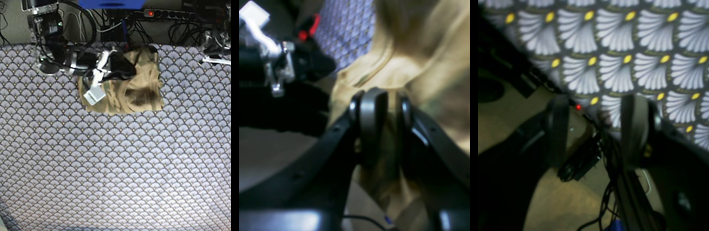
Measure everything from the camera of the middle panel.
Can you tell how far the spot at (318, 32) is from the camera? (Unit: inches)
19.7 in
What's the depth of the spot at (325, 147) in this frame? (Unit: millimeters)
75 mm
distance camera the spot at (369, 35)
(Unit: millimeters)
294 mm
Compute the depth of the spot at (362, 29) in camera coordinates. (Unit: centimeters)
31.5 cm
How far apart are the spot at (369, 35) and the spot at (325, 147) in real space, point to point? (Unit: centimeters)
26.6 cm
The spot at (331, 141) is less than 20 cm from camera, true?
yes
